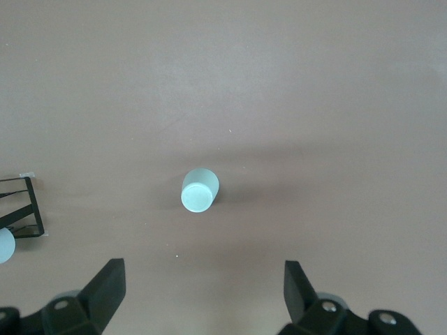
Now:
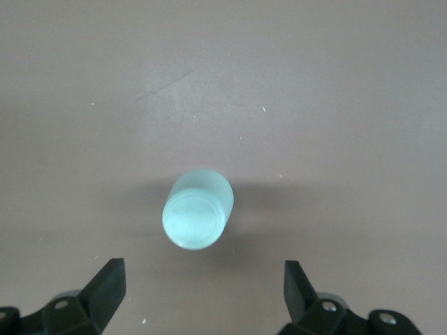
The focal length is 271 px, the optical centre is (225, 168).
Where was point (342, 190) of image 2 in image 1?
[280, 171]
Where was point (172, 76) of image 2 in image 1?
[175, 118]
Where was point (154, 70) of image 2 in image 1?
[165, 116]
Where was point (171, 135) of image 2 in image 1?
[179, 151]
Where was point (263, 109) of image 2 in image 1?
[229, 130]
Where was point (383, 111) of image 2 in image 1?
[299, 123]
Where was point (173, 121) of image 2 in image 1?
[179, 143]
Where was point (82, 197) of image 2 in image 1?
[134, 191]
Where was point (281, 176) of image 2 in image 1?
[244, 167]
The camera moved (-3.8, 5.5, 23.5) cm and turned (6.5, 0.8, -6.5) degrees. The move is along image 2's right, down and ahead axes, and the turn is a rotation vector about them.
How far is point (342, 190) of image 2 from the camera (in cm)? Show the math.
Match in image 1: (280, 171)
Lens distortion: small
Corrected for the turn = (280, 171) rotated by (-6.5, -0.8, 6.5) degrees = (274, 208)
Parallax in x = 274 - 342 = -68 px
Pixels from centre = 274 - 225 = 49 px
Depth = (focal length * move right - pixels from centre * move ahead) / parallax = (271 * (-3.8) - 49 * 23.5) / (-68) = (-1029.8 - 1151.5) / (-68) = -2181.3 / (-68) = 32.1 cm
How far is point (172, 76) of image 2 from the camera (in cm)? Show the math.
Match in image 1: (175, 118)
Lens distortion: small
Corrected for the turn = (175, 118) rotated by (-6.5, -0.8, 6.5) degrees = (176, 144)
Parallax in y = 144 - 76 = 68 px
Pixels from centre = 144 - 168 = -24 px
Depth = (focal length * move down - pixels from centre * move ahead) / parallax = (271 * 5.5 - (-24) * 23.5) / 68 = (1490.5 - (-564)) / 68 = 2054.5 / 68 = 30.2 cm
